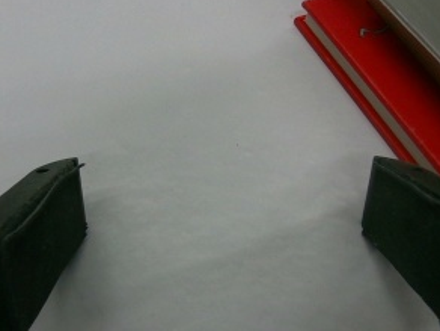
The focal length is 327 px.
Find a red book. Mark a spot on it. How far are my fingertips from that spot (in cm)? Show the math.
Where the fingertips would meet: at (228, 168), depth ≈ 11.2 cm
Red book: at (409, 105), depth ≈ 10.7 cm
Forward = object depth − fingertip depth = 10.7 − 11.2 = -0.5 cm
Right of the fingertips ≈ 5.9 cm
Down from the fingertips ≈ -2.1 cm
Distance = √(forward² + right² + down²) = √((-0.5)² + 5.9² + (-2.1)²) = 6.3 cm
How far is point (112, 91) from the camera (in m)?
0.122
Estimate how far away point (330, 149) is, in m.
0.111
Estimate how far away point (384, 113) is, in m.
0.110
